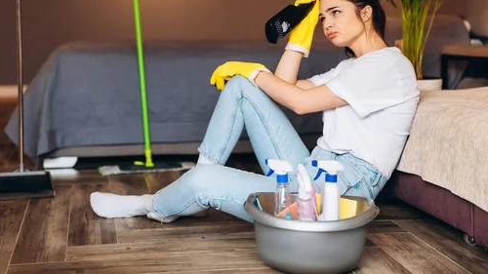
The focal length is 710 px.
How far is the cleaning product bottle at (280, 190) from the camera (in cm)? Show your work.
Edges: (273, 158), (278, 215)
Physical size ≈ 13.8 cm
Apparent size = √((278 - 273)² + (215 - 158)²) = 57 px
Depth = focal length × physical size / apparent size = 710 × 13.8 / 57 = 171.9 cm
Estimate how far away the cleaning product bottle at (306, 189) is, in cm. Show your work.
Edges: (303, 165), (306, 221)
Physical size ≈ 13.1 cm
Apparent size = √((306 - 303)² + (221 - 165)²) = 56 px
Depth = focal length × physical size / apparent size = 710 × 13.1 / 56 = 166.1 cm
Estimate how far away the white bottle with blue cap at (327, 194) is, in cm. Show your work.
Edges: (328, 160), (331, 220)
Physical size ≈ 14.2 cm
Apparent size = √((331 - 328)² + (220 - 160)²) = 60 px
Depth = focal length × physical size / apparent size = 710 × 14.2 / 60 = 168.0 cm
